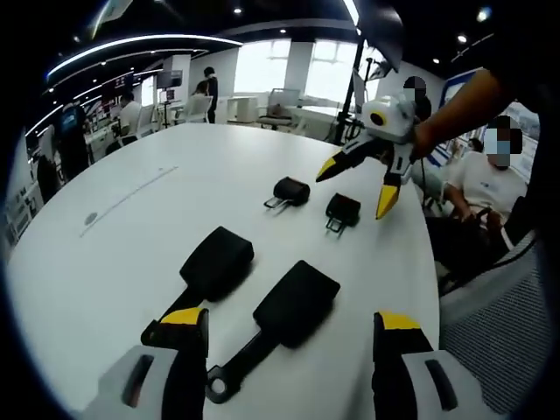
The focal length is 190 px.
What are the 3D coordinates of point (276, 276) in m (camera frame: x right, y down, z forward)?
(-0.015, 0.058, 0.200)

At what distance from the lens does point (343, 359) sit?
134 mm

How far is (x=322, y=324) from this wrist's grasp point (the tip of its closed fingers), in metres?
0.07

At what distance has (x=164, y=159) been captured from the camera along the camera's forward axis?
42.1 cm

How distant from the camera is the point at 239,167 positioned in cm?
40.2

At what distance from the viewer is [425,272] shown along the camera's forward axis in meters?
0.22

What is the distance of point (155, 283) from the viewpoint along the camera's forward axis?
16.3 cm

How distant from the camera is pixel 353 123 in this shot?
782 mm

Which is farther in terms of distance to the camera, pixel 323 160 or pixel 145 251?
pixel 323 160

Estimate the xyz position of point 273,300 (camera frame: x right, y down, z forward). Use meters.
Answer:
(-0.014, 0.065, 0.150)

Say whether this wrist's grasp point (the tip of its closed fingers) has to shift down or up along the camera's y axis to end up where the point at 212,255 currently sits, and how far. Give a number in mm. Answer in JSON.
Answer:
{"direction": "up", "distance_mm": 27}

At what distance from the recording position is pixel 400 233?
286 mm

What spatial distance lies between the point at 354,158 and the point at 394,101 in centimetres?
12.1

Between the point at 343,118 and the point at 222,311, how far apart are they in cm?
101.3

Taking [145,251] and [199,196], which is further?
[199,196]

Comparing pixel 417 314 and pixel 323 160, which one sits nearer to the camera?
pixel 417 314

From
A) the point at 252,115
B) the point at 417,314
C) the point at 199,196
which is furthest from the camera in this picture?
the point at 252,115

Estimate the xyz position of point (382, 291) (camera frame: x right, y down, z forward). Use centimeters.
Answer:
(11.4, 8.2, 19.5)

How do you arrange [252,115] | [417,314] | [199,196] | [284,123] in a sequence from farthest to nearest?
[252,115] > [284,123] > [199,196] > [417,314]

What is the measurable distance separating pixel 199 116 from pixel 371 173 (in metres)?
3.10

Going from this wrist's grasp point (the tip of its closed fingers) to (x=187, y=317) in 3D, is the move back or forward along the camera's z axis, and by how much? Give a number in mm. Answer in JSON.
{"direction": "back", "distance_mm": 32}

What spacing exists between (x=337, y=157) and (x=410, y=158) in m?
0.12

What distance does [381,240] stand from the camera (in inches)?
10.50

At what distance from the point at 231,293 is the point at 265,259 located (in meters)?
0.06

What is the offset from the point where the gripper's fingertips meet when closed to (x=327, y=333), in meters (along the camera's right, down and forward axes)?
(0.033, 0.047, 0.039)

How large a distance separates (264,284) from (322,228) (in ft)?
0.41

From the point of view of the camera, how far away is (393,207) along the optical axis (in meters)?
0.35
